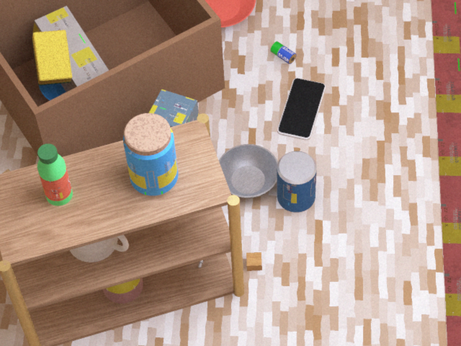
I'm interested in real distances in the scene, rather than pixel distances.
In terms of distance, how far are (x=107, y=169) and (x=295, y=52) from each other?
676mm

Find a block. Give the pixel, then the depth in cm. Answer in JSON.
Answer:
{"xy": [253, 261], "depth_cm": 230.8}

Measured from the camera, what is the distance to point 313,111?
2.502 meters

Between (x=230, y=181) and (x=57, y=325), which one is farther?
(x=230, y=181)

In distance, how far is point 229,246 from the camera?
2.158 meters

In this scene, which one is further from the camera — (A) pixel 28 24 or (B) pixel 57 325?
(A) pixel 28 24

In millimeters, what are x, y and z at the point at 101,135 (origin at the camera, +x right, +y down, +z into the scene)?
(-253, -74, 2425)

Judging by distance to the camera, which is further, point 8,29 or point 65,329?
point 8,29

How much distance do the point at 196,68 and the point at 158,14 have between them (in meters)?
0.272

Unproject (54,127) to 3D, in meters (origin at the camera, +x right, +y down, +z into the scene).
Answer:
(-0.329, -0.084, 2.322)

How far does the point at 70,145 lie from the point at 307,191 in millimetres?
466

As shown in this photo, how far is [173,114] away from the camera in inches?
89.62

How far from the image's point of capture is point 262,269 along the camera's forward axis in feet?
7.615

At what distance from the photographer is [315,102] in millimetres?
2514

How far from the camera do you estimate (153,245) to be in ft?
7.102

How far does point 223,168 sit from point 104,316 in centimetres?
37.9

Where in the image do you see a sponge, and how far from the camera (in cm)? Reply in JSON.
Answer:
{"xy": [52, 57], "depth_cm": 240.3}

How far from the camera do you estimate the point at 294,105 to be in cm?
251.2

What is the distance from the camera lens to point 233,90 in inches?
100.31
